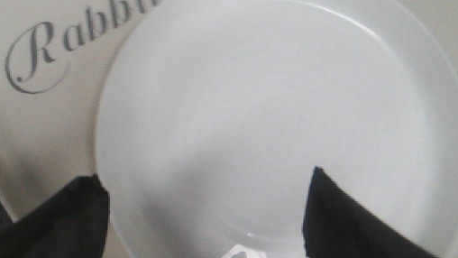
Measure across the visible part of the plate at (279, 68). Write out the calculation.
Physical span: about 18.3 cm
Edge pixels: (124, 242), (436, 43)
Span in the image = sqrt((436 - 124)^2 + (242 - 43)^2) = 370 px
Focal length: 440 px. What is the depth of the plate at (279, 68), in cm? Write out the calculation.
Distance from the camera = focal length * physical span / span in the image = 440 * 18.3 / 370 = 21.8 cm
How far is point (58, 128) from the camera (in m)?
0.20
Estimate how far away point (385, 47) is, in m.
0.24
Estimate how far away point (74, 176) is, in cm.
20.1
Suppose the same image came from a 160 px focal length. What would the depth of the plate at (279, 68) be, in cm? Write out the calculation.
Distance from the camera = focal length * physical span / span in the image = 160 * 18.3 / 370 = 7.9 cm
